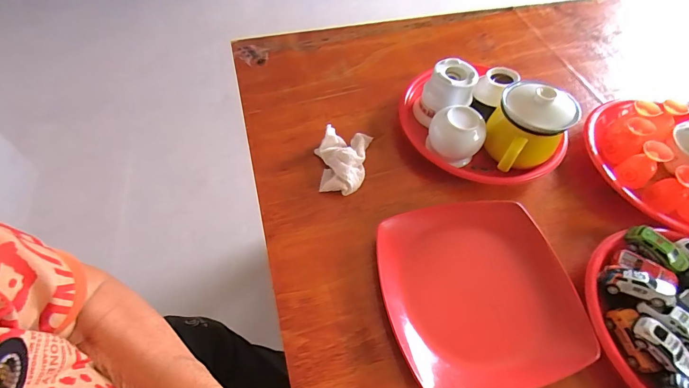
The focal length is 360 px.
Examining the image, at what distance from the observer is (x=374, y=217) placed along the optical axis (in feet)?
1.53

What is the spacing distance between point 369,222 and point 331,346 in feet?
0.51

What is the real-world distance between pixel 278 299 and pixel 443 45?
0.55 m

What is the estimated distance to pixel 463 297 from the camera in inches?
16.04

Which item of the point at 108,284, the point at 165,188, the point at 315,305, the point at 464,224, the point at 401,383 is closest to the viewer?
the point at 108,284

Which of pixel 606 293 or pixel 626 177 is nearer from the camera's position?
pixel 606 293

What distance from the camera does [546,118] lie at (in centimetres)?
45.0

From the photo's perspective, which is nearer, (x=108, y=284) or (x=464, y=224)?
(x=108, y=284)

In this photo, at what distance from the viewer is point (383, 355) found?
373 millimetres

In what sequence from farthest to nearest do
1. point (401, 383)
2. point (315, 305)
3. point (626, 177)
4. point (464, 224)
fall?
point (626, 177)
point (464, 224)
point (315, 305)
point (401, 383)

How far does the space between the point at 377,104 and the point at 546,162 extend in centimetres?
26.1

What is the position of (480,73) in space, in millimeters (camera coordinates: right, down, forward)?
(222, -197, 588)

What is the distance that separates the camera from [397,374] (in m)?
0.36

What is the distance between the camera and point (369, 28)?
70.8cm

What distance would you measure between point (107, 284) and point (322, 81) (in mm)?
436

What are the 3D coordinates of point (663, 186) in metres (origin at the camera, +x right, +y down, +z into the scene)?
(0.418, -0.010, 0.473)

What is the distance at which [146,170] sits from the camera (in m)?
1.21

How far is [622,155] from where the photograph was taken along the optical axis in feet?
1.69

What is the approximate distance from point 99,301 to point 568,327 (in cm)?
44.8

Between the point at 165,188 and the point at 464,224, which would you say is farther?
the point at 165,188

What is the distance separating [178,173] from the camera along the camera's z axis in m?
1.21

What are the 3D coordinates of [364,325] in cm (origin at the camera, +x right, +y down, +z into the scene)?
(2.1, 14.1, 38.8)

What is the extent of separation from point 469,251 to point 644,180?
0.28 metres
